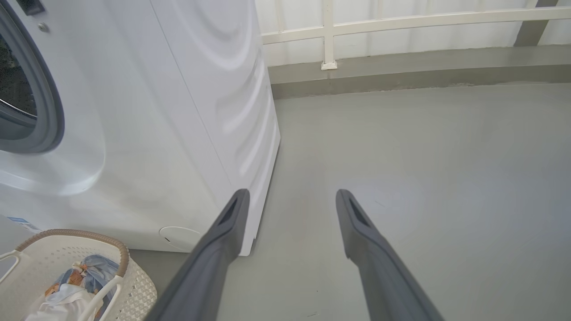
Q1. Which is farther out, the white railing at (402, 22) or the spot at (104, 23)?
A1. the white railing at (402, 22)

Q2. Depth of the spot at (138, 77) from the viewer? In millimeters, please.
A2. around 196 millimeters

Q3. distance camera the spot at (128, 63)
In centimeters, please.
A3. around 18.8 centimeters

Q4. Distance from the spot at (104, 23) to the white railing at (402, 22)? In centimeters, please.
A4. around 100.2 centimeters

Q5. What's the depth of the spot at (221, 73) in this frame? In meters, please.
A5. around 0.333 meters

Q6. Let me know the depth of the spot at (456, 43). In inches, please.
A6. around 37.7 inches

